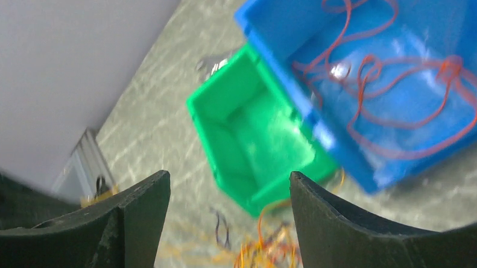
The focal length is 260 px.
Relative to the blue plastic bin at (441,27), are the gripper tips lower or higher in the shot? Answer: The gripper tips are lower in the shot.
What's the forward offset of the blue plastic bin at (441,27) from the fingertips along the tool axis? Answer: Looks like 0.152 m.
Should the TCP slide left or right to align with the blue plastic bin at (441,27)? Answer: Pretty sure it's right.
